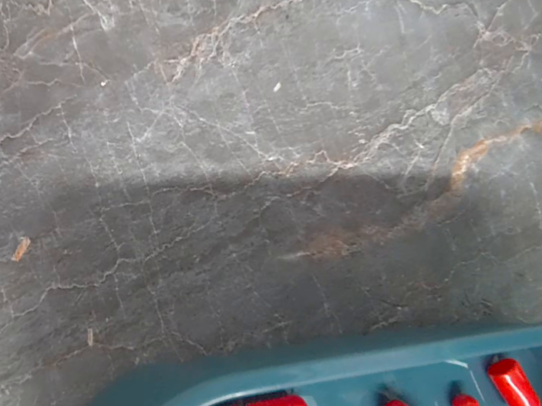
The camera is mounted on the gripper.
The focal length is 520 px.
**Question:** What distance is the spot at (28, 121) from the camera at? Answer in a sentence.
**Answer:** The distance from the camera to the spot at (28, 121) is 16.5 cm.

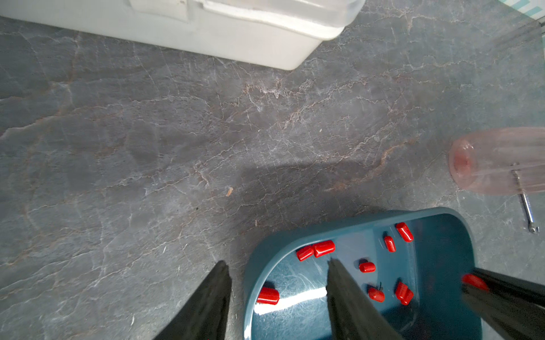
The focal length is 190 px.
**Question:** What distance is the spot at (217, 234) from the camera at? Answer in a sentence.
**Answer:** The distance from the camera to the spot at (217, 234) is 17.6 cm.

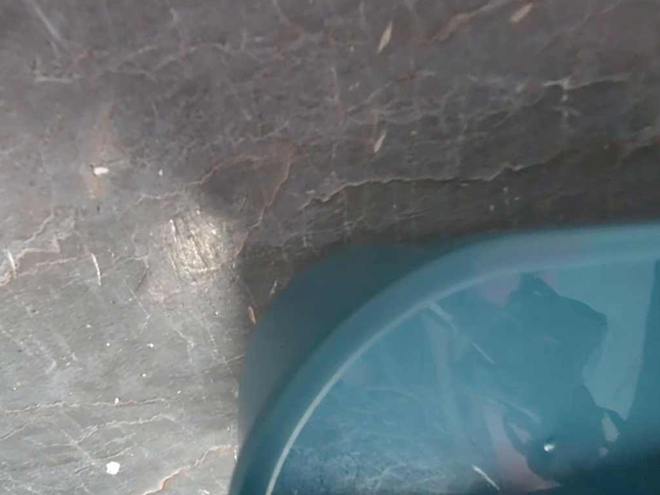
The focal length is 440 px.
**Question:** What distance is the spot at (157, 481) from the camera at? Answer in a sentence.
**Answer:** The distance from the camera to the spot at (157, 481) is 18.1 cm.

